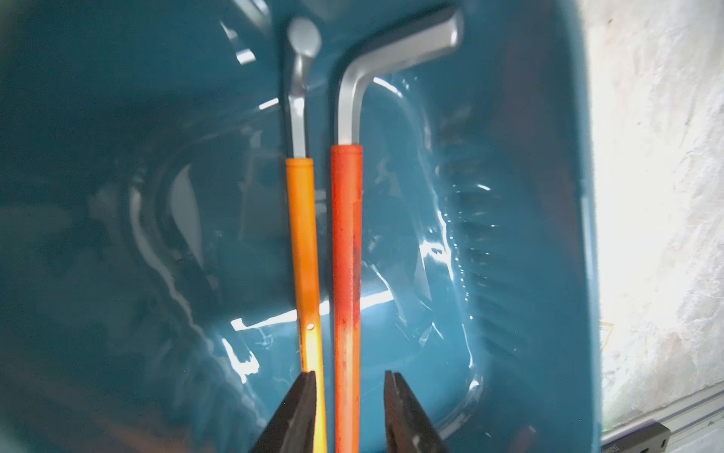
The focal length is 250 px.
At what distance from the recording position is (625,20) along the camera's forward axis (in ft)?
0.492

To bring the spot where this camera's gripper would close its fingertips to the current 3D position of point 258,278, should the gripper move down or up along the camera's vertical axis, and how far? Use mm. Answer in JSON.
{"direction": "up", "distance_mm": 30}

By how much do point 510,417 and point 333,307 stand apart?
0.132 meters

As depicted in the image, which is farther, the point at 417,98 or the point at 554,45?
the point at 417,98

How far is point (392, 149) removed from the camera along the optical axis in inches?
4.67

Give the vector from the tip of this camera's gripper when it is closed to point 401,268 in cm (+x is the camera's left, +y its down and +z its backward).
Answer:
(-2.5, -3.2, -4.4)

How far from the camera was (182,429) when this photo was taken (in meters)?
0.095

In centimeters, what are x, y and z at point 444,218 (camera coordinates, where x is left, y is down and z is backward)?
(-4.8, -0.7, -13.6)

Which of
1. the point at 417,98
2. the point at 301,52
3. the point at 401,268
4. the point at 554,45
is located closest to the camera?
the point at 554,45

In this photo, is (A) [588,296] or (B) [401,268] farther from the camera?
(B) [401,268]

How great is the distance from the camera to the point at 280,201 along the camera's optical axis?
11.4 centimetres

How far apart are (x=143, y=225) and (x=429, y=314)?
0.147m

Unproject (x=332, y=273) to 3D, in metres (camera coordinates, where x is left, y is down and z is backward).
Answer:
(0.012, 0.020, -0.129)

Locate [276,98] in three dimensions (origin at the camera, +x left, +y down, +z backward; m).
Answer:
(0.031, -0.049, -0.100)

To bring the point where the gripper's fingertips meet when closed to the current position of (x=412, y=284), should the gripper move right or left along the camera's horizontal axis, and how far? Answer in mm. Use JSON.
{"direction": "right", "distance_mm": 32}

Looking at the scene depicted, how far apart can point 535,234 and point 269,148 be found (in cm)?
11.2

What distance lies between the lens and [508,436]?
15.7 centimetres

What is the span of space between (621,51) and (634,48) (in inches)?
0.44

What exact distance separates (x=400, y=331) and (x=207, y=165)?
127 mm

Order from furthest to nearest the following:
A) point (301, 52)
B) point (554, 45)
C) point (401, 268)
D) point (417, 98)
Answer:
point (401, 268) → point (417, 98) → point (301, 52) → point (554, 45)

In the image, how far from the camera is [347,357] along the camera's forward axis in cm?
13.1

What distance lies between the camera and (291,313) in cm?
12.8

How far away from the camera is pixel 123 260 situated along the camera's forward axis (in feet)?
0.303

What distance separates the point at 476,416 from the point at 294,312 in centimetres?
15.0

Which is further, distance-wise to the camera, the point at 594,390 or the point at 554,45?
the point at 594,390

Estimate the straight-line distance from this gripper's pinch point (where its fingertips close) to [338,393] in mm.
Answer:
54

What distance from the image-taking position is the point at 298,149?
10.4 centimetres
